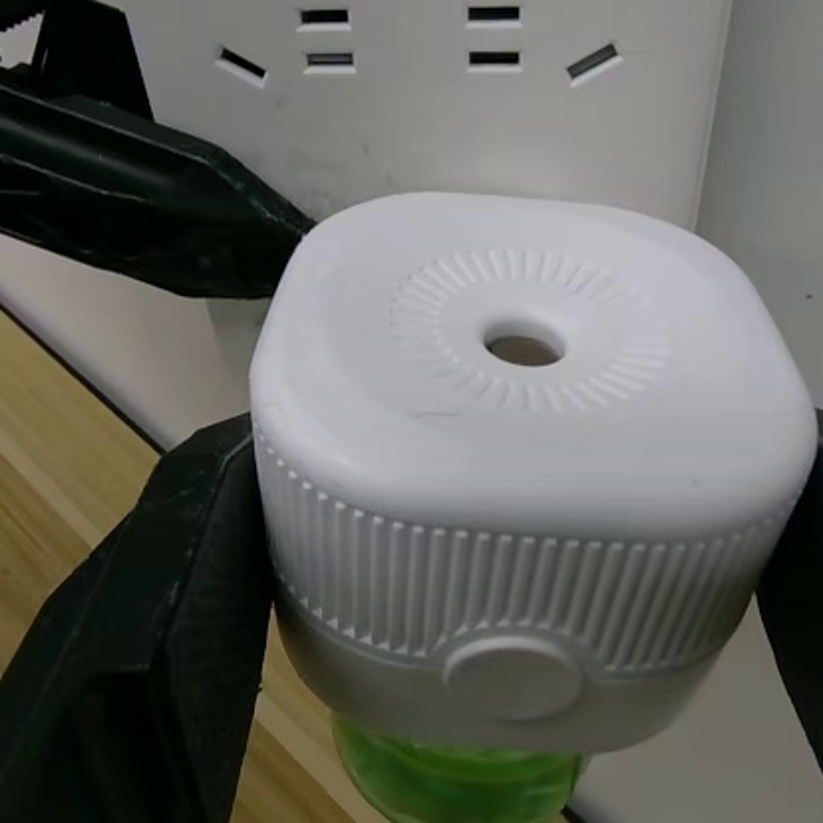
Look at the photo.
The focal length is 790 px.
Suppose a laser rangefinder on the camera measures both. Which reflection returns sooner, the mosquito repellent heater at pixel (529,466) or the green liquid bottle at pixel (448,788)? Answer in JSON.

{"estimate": "the mosquito repellent heater"}

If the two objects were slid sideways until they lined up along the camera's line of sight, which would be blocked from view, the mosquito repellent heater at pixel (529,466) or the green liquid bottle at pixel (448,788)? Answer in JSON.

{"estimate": "the green liquid bottle"}

